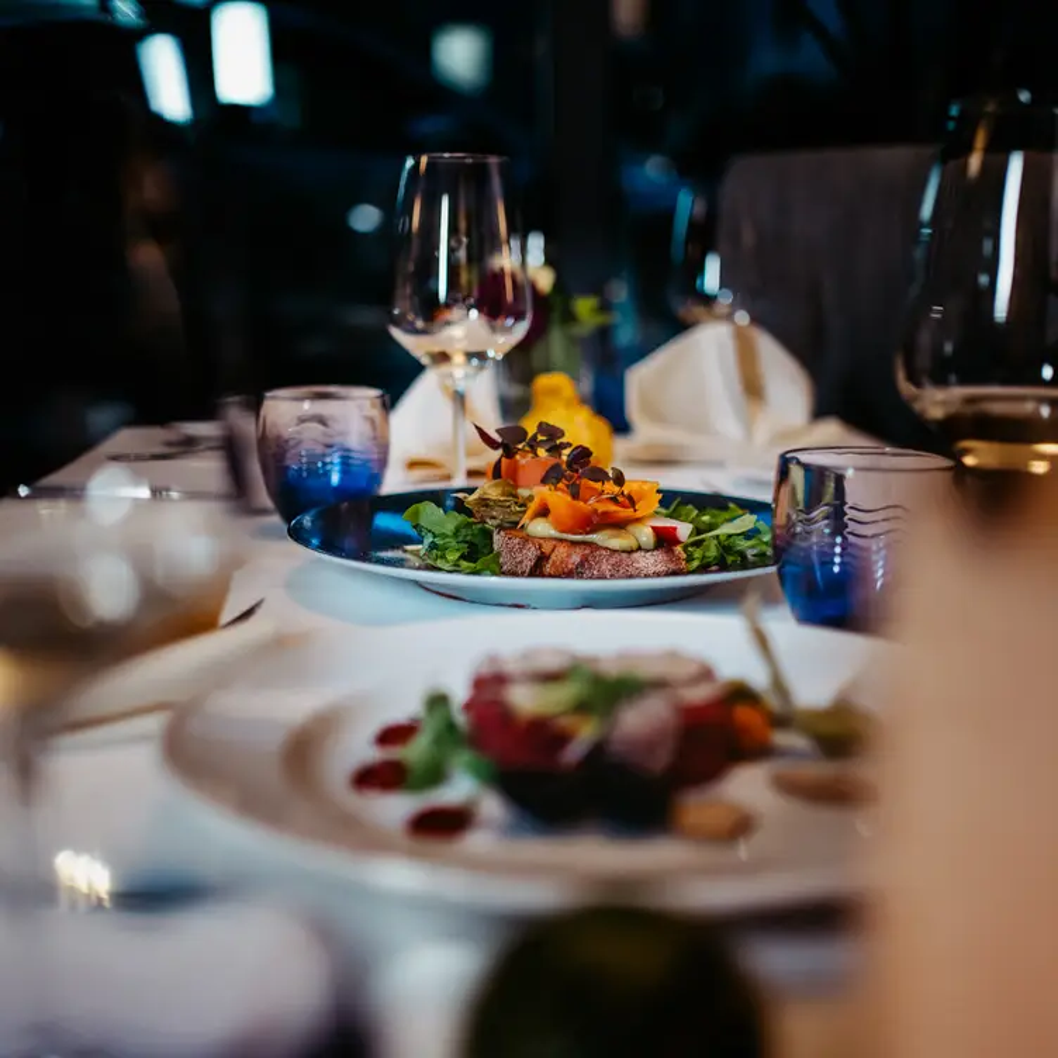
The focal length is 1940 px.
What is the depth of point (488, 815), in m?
0.667
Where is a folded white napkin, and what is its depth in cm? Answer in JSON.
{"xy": [723, 400], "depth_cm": 154.4}
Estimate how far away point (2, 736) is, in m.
0.720
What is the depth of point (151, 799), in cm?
72.9
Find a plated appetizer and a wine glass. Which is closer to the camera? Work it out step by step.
Plated appetizer: at (593, 746), depth ≈ 65.1 cm
Wine glass: at (457, 273), depth ≈ 127.2 cm
Compare the depths: 65.1 < 127.2
Closer to the camera: plated appetizer
